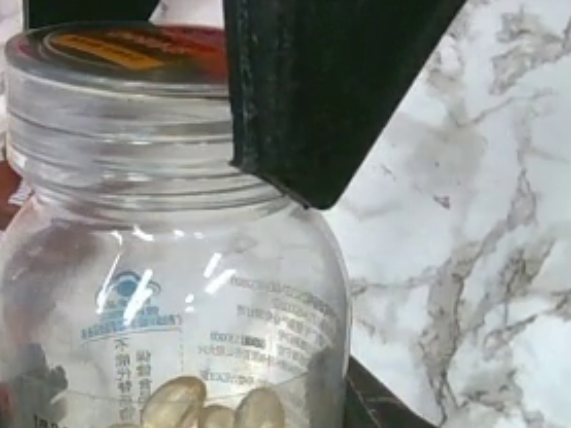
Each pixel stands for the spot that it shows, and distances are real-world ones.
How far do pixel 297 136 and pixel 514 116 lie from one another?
14.52 inches

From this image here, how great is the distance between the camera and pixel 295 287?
0.100 m

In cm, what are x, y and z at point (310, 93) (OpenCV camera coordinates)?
(0.2, -1.2, 8.5)

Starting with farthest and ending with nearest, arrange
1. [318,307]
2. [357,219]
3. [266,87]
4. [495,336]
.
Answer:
[357,219], [495,336], [318,307], [266,87]

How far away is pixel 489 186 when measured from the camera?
406mm

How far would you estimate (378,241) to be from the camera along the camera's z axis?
1.247ft

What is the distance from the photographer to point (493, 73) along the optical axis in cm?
45.2

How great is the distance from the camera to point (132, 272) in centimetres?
9.2

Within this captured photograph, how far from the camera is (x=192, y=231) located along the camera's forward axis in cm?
9.3

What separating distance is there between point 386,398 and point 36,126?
62mm

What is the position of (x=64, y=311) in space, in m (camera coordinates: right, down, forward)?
(-0.026, 0.012, 0.093)

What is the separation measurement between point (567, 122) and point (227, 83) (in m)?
0.384

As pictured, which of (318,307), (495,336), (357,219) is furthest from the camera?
(357,219)

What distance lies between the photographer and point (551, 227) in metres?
0.396

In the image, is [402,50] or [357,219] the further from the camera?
[357,219]

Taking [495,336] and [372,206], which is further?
[372,206]

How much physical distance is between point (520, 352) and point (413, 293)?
0.052 meters

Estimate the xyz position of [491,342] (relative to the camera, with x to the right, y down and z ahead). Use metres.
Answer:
(0.089, 0.056, 0.356)

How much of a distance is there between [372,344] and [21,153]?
0.897 feet

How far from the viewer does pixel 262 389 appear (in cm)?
9.7

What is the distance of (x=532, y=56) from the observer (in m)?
0.462

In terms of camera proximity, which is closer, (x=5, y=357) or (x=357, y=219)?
(x=5, y=357)
